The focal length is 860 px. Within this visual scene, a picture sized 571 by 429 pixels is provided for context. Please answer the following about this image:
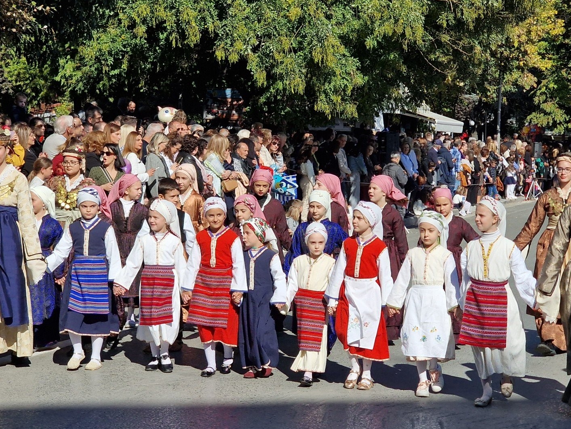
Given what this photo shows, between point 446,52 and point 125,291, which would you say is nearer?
point 125,291

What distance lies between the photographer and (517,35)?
28.9m

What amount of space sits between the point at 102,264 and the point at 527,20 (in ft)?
80.6

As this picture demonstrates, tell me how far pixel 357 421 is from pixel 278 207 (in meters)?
3.75

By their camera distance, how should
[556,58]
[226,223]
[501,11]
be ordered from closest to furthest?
[226,223]
[501,11]
[556,58]

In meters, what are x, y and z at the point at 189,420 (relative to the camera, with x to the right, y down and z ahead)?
(-0.69, 1.47, 6.19)

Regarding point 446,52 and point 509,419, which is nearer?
point 509,419

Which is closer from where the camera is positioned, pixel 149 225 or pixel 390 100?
pixel 149 225

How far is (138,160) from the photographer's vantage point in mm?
11220

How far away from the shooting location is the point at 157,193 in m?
10.8

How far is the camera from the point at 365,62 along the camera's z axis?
1780 centimetres

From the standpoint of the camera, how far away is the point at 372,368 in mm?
7902

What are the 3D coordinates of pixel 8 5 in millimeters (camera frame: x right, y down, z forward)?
(-3787, -2852, 11835)

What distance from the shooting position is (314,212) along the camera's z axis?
800 centimetres

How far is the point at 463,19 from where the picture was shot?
18495mm

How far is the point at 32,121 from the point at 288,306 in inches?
309

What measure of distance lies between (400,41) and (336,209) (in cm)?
896

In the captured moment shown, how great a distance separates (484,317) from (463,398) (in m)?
0.69

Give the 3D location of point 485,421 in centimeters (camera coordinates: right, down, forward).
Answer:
(144, 149, 620)

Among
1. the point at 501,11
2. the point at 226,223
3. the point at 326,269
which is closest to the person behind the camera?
the point at 326,269

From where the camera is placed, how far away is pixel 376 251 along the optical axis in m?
7.26

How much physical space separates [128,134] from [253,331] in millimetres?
4718

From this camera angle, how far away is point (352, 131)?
2317 centimetres
